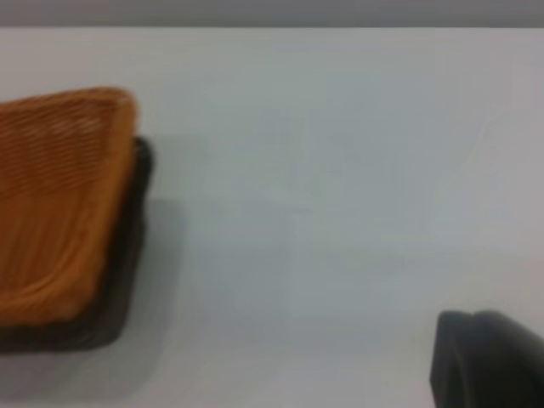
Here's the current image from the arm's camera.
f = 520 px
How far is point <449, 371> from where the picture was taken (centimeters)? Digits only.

11.4

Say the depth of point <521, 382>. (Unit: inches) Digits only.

3.6

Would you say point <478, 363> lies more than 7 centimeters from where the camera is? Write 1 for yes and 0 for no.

1

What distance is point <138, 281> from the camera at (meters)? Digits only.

0.419

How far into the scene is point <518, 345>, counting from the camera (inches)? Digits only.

4.1

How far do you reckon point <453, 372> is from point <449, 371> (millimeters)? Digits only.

3

